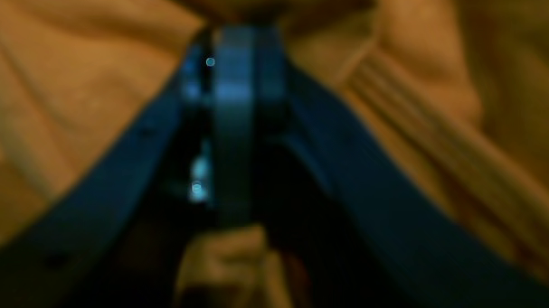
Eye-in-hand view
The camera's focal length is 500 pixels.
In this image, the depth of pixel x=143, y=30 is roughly 12.3 cm.
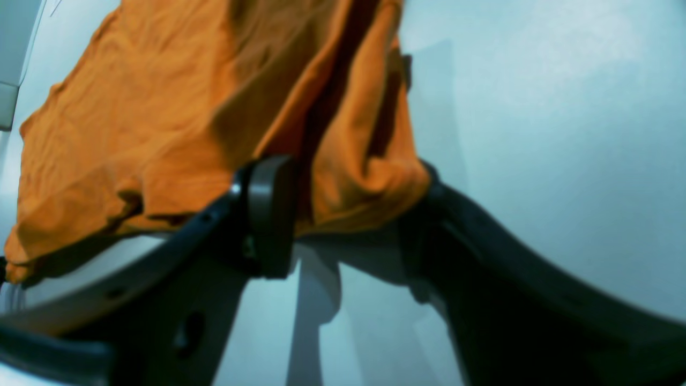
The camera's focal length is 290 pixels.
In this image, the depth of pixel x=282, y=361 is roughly 14.9 cm.
